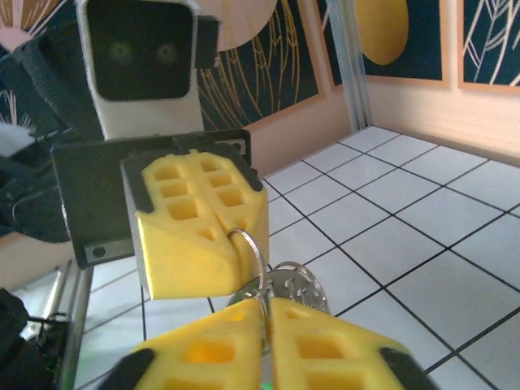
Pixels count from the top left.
(1) How far to go forward till I'm level with the perforated metal disc at (291, 284)? Reply in plain English.
Solution: Approx. 0.7 inches.
(2) Relative to the gripper, how far over to the left or right is the perforated metal disc at (291, 284)? Reply in plain English.
Solution: Should be 0.3 inches to the right.
